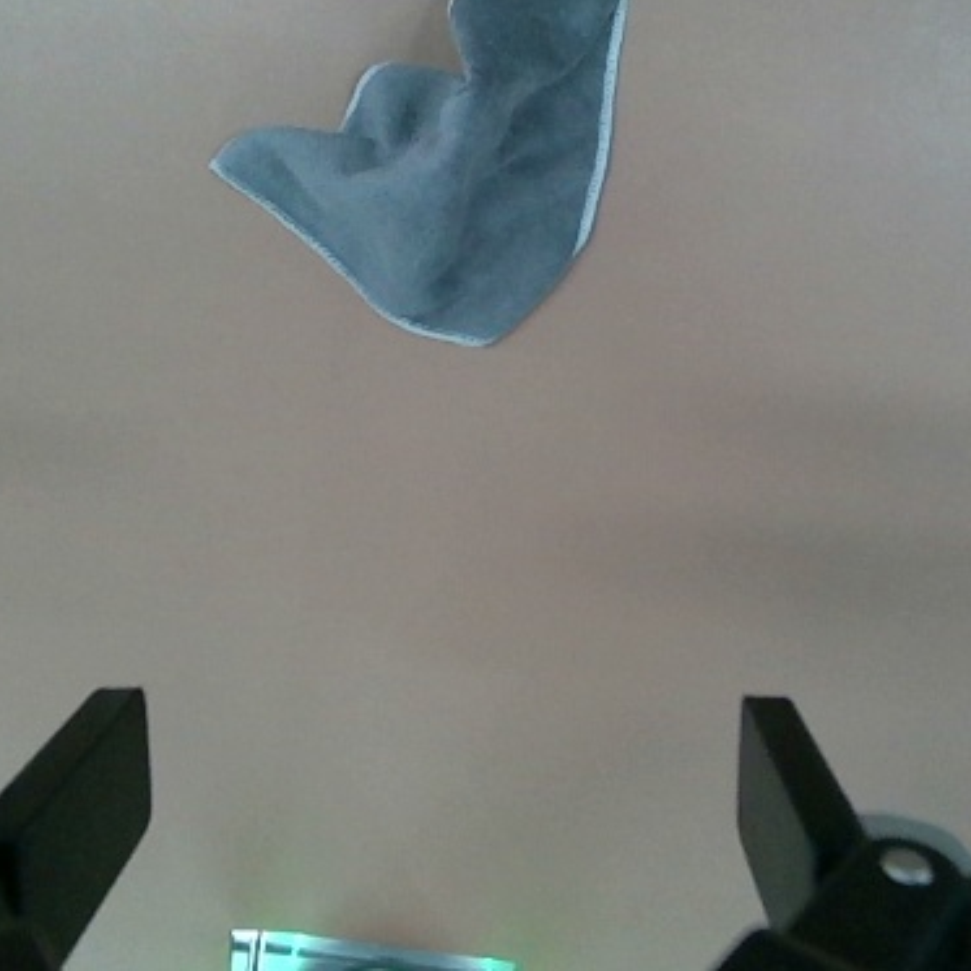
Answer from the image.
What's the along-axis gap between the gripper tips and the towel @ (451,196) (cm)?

38.4 cm

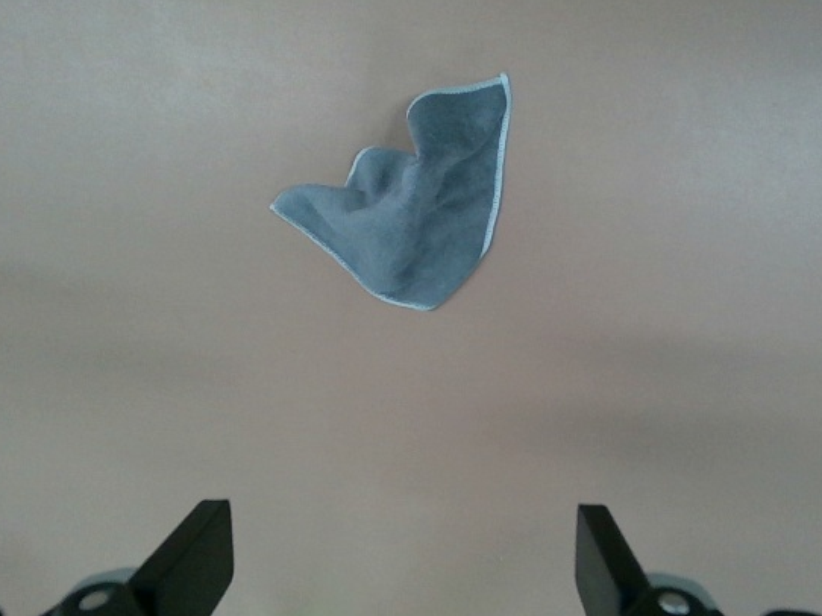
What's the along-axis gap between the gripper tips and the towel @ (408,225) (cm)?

38.9 cm

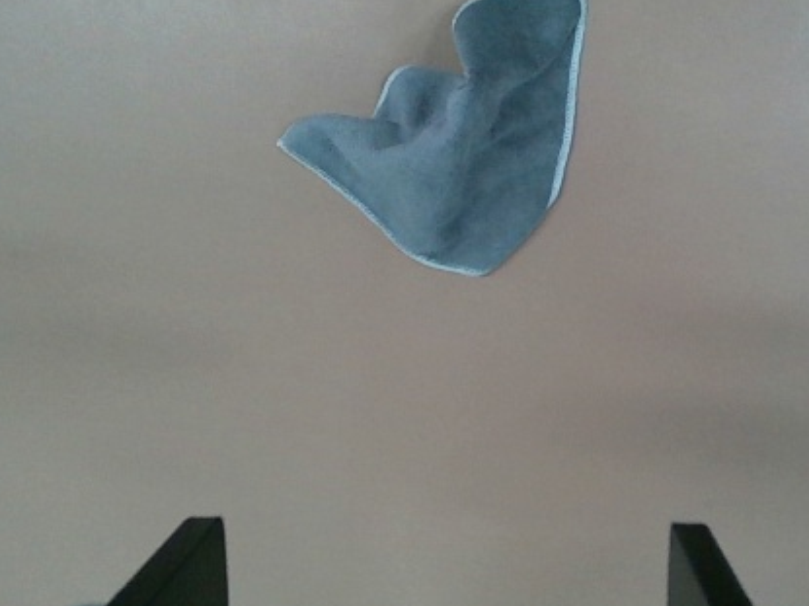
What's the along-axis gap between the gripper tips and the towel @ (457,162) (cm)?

38.0 cm

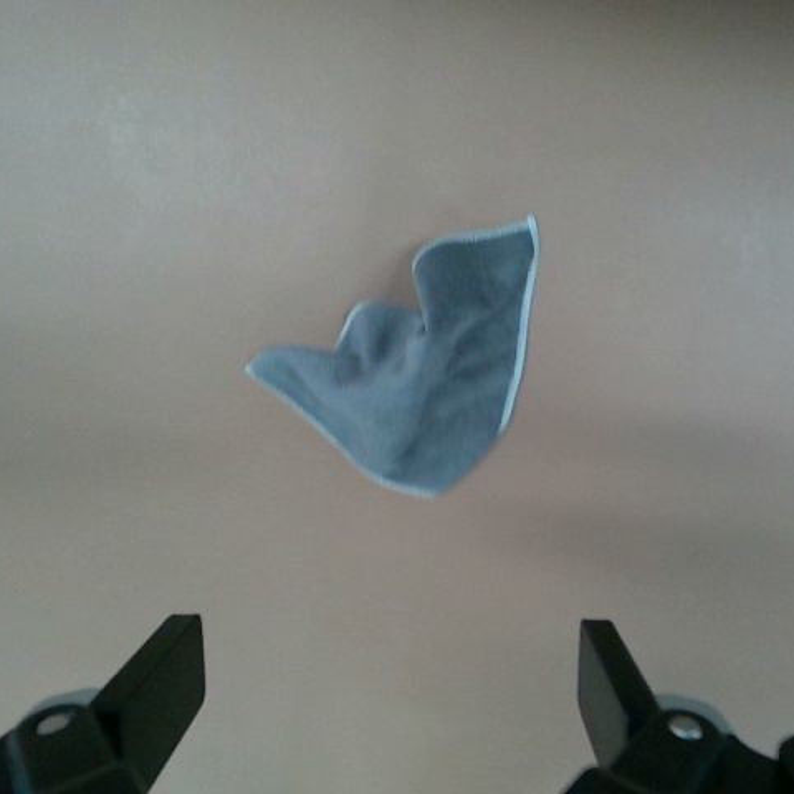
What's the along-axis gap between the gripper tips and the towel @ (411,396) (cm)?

31.6 cm

